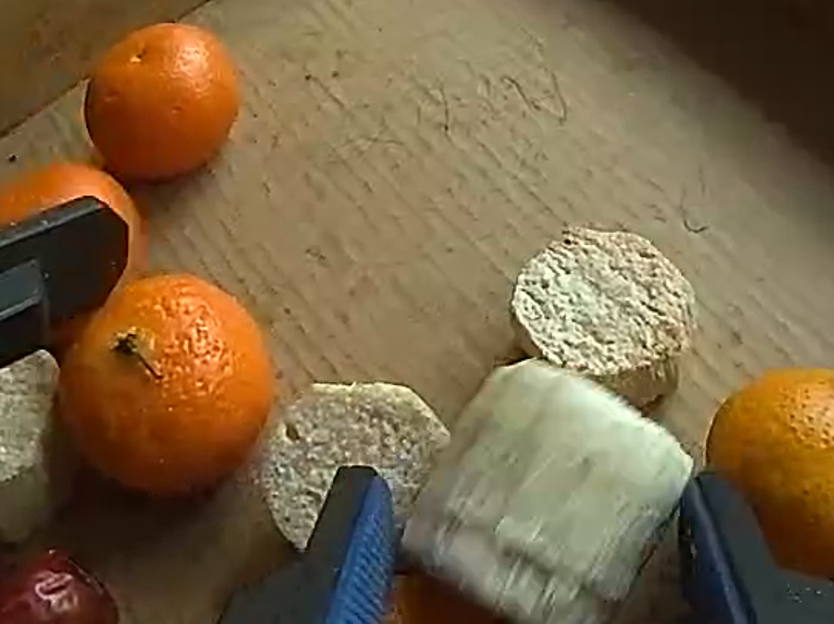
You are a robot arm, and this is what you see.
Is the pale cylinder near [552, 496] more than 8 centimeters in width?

no

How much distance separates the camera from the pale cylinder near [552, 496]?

11.8 centimeters

